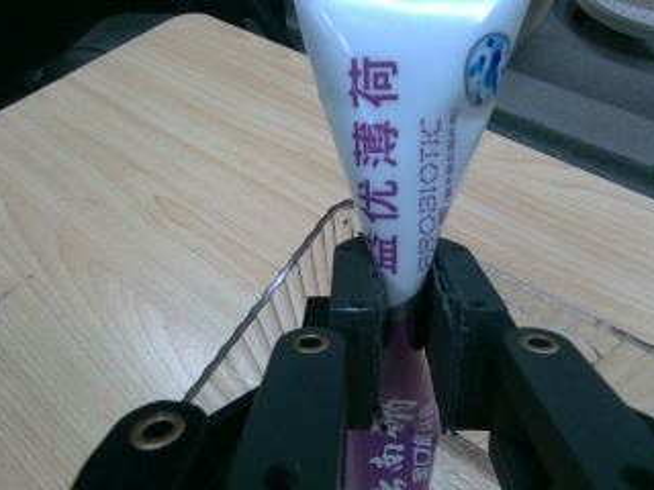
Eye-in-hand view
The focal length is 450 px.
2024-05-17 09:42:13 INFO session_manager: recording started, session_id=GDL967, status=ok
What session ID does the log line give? The session ID in the log line is GDL967.
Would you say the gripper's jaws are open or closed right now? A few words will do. Closed around an object
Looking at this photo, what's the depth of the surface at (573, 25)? Around 1467 mm.
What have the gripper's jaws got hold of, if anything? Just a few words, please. A white and purple tube
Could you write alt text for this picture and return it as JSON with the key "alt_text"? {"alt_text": "A black gripper holds a white and purple tube with Chinese lettering above a clear ribbed container on a wood-grain table."}
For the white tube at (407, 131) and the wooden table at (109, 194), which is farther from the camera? The wooden table.
